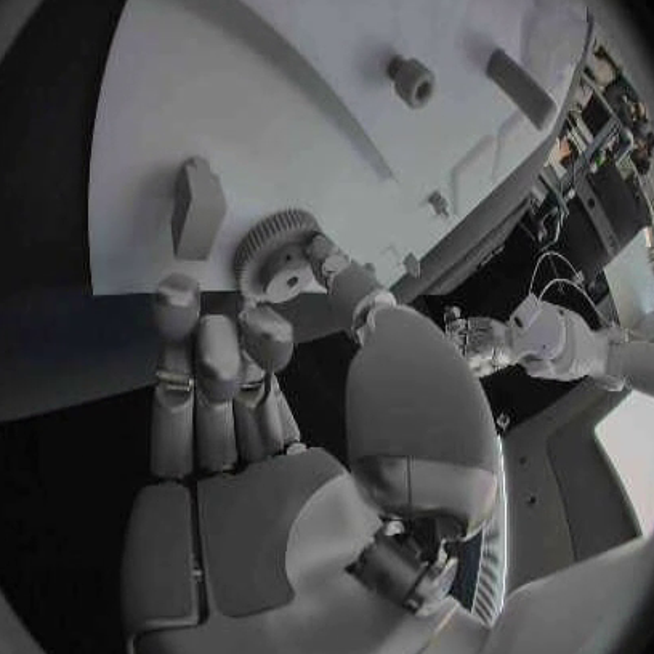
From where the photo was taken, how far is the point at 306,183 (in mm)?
102

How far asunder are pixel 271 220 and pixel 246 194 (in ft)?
0.069

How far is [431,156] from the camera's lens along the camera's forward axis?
115 millimetres

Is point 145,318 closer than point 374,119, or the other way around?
point 374,119

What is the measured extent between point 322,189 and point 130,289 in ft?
0.374

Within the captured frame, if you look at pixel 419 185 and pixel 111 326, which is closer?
pixel 111 326

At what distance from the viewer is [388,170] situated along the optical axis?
125mm

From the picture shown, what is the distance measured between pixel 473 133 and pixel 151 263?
0.222 metres

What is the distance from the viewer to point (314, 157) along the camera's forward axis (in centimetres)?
9.1

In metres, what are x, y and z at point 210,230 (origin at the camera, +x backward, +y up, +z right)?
(-0.060, 0.025, -0.037)

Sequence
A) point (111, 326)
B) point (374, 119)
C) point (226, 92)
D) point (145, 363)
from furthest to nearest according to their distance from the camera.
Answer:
point (145, 363) > point (111, 326) > point (374, 119) > point (226, 92)

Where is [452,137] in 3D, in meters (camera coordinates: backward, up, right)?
(-0.109, 0.099, 0.086)

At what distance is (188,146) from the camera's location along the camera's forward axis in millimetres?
55

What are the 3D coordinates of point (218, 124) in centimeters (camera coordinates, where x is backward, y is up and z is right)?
(-5.6, 5.7, -3.6)

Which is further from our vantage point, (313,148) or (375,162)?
(375,162)

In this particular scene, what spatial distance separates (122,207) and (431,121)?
0.148 metres

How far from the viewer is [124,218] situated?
5.6 centimetres

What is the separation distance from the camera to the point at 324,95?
0.220ft

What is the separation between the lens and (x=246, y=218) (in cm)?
9.9

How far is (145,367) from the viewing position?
156mm

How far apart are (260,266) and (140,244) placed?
0.214 feet

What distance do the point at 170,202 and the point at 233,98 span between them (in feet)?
0.134

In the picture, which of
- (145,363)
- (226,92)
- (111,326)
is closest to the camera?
(226,92)
